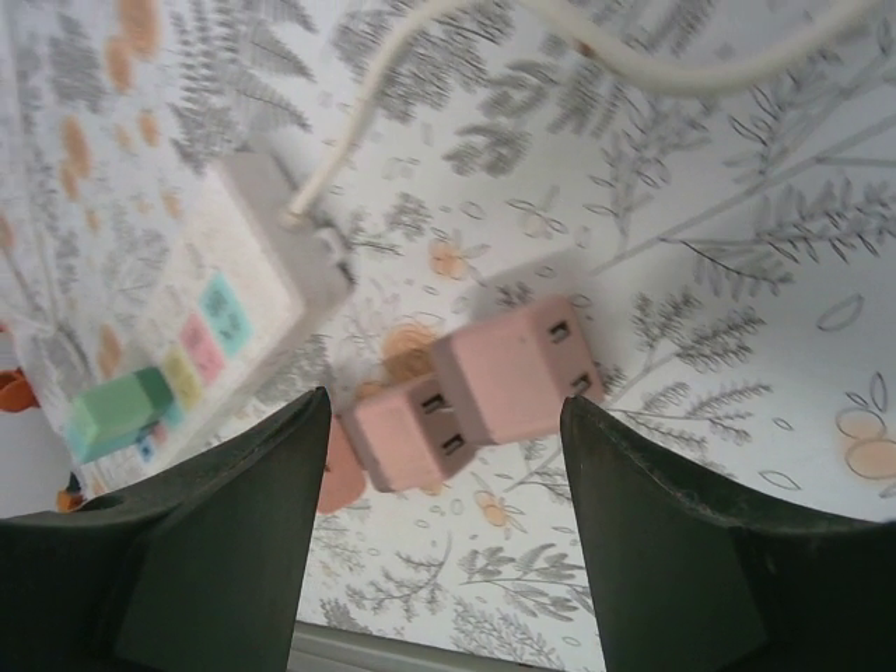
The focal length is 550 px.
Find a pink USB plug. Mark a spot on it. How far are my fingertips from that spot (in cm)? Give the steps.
Where the fingertips would meet: at (444, 404), depth ≈ 14.9 cm
Pink USB plug: at (508, 370), depth ≈ 16.9 cm
Forward = object depth − fingertip depth = 16.9 − 14.9 = 2.0 cm
Right of the fingertips ≈ 2.0 cm
Down from the fingertips ≈ -0.8 cm
Straight-line distance = √(forward² + right² + down²) = √(2.0² + 2.0² + (-0.8)²) = 2.9 cm
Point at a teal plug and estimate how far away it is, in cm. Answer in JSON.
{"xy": [109, 416], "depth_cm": 31.3}
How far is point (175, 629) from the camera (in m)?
0.069
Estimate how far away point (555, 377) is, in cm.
16.2
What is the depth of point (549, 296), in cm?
18.3
